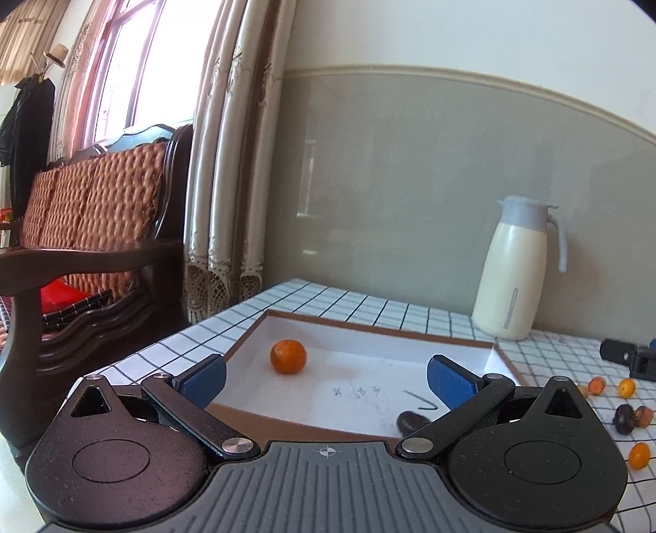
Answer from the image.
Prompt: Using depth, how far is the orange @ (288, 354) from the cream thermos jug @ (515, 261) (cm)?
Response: 42.9 cm.

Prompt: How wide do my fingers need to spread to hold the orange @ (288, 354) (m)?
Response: 0.041 m.

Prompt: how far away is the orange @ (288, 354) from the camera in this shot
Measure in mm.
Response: 336 mm.

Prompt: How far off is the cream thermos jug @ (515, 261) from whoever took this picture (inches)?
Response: 18.9 in.

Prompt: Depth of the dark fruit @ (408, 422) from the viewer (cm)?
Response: 24.9 cm.

